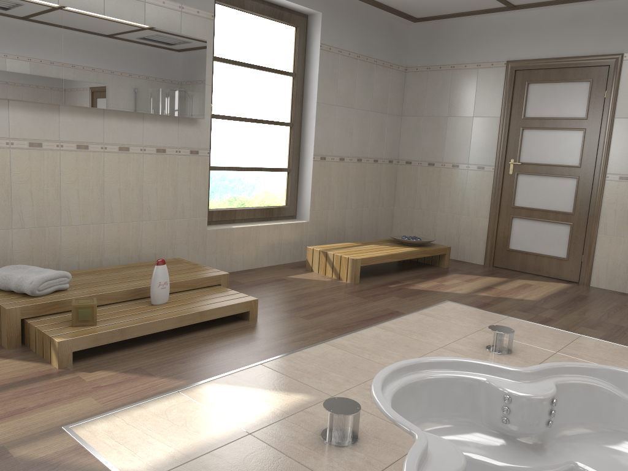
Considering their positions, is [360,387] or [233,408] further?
[360,387]

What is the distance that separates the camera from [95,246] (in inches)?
152

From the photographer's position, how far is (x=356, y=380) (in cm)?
269

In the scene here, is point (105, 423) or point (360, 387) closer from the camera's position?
point (105, 423)

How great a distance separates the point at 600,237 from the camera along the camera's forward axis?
5083 millimetres

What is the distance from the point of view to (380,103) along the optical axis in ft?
20.0

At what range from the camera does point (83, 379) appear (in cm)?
251

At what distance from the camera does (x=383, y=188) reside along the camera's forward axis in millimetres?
6374

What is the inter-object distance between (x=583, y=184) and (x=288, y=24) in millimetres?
3179

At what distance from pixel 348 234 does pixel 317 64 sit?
6.05ft

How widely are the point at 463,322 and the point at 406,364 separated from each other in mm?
1030

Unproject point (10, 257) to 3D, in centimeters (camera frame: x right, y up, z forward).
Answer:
(-192, -14, 345)

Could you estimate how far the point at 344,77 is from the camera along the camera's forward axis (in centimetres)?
557

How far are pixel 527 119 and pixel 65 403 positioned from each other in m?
4.88

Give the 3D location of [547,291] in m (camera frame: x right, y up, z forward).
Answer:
(2.09, -0.50, 4.87)

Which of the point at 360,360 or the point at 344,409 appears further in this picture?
the point at 360,360

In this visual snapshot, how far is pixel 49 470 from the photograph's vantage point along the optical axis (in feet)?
5.98

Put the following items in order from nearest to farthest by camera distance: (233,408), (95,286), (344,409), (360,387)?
1. (344,409)
2. (233,408)
3. (360,387)
4. (95,286)

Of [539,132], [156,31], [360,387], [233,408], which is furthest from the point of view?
[539,132]

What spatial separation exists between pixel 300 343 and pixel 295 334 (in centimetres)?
16

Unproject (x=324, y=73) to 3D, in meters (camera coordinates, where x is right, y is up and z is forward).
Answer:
(0.10, 1.59, 5.33)

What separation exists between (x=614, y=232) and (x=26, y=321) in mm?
4806

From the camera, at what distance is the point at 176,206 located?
4303 millimetres
